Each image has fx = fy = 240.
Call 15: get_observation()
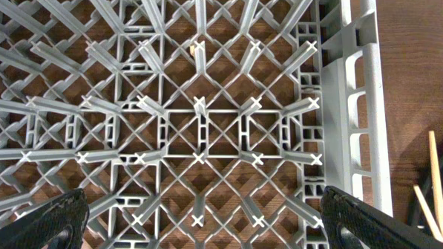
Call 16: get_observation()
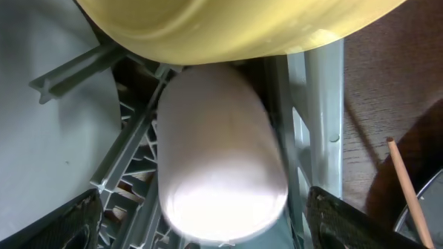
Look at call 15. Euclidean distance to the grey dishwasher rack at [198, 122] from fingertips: 8 in
